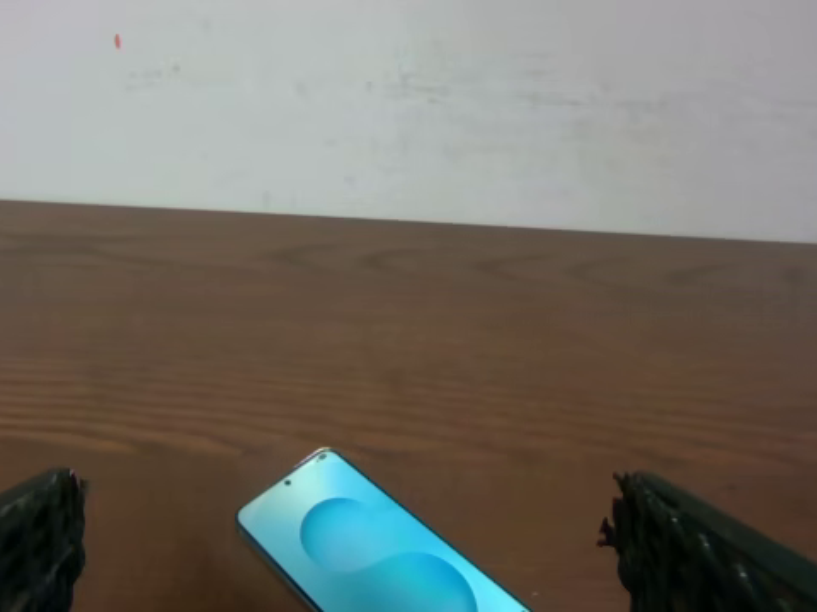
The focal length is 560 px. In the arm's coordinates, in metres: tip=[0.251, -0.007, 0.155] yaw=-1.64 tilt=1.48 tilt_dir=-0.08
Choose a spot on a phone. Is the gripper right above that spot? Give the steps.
Phone: pixel (353, 551)
Spot straight below the gripper: below the image
Error right in the image ≈ 0.016 m
Error up in the image ≈ 0.099 m
Image right, in the arm's axes = (cos(yaw), sin(yaw)) = (cos(-1.64), sin(-1.64)) = (-0.069, -0.998)
Image up, in the arm's axes = (-sin(yaw), cos(yaw)) = (0.998, -0.069)
Move = error right · image right + error up · image up = 0.016 · (-0.069, -0.998) + 0.099 · (0.998, -0.069) = (0.098, -0.023) m
Target = tip + move = (0.251, -0.007) + (0.098, -0.023) = (0.349, -0.030) m
Distance to move = √(0.098² + (-0.023)²) = 0.101 m
Lined up (within 0.02 m)? 0.101 ≥ 0.02, so no
